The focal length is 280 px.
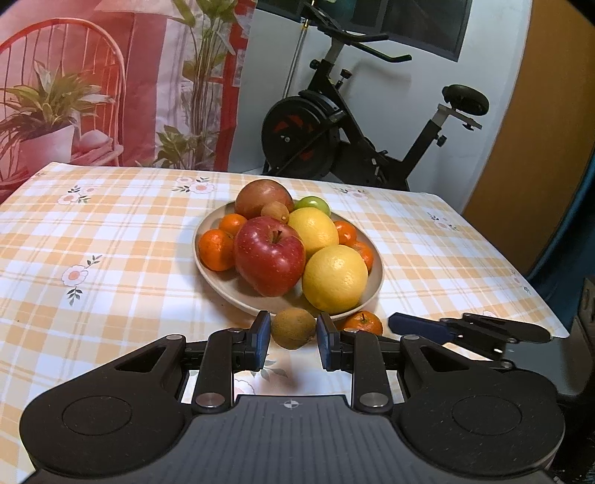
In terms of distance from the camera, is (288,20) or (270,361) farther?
(288,20)

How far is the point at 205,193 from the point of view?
0.38 m

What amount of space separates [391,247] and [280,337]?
0.26 m

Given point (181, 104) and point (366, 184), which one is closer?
point (181, 104)

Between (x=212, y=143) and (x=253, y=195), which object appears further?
(x=212, y=143)

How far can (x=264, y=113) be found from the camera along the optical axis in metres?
1.48

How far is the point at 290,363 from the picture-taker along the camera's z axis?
8.00 inches

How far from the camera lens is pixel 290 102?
4.153 feet

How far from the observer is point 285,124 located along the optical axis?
133.2cm

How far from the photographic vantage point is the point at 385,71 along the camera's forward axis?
3.857 ft

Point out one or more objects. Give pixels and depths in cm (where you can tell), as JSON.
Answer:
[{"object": "small brown round fruit", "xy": [293, 329], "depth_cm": 14.7}, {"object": "exercise bike", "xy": [356, 137]}, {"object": "red apple", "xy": [269, 255], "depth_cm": 21.5}, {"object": "beige plate", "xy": [238, 302], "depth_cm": 20.4}]

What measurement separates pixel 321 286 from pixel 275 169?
1.37 m

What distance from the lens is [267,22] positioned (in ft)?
3.60

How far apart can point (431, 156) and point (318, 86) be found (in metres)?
0.67

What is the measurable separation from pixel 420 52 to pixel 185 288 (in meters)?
1.49

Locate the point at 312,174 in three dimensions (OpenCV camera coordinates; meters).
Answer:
(0.106, -0.397, 1.389)

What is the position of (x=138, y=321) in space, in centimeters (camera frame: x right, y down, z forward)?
(-12.6, 5.7, 20.0)

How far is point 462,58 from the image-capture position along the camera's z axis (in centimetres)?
90.5
